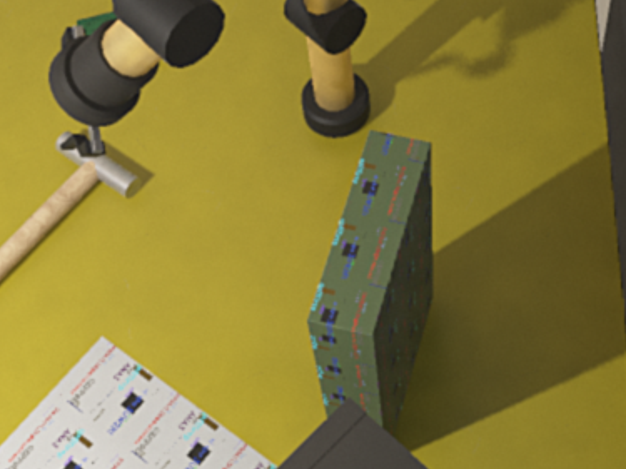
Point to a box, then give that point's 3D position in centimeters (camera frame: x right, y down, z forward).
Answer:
(378, 281), at (5.4, 3.9, 109.2)

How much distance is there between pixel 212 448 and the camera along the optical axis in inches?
53.42

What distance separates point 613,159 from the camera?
172.1cm

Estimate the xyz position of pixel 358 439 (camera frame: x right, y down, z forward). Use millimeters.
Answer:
(25, 114, 736)

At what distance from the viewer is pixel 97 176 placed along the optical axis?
4.962 feet

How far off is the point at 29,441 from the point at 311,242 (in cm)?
36.6

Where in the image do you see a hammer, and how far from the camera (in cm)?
(17, 249), 146.6 cm

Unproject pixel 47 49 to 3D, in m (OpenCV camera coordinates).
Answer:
(-0.327, -0.228, 1.630)

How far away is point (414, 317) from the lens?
1.304 metres

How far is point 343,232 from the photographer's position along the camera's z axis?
1118 mm

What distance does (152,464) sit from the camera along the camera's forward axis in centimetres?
135.4

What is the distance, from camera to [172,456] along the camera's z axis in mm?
1356

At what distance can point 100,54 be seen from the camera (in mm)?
1068
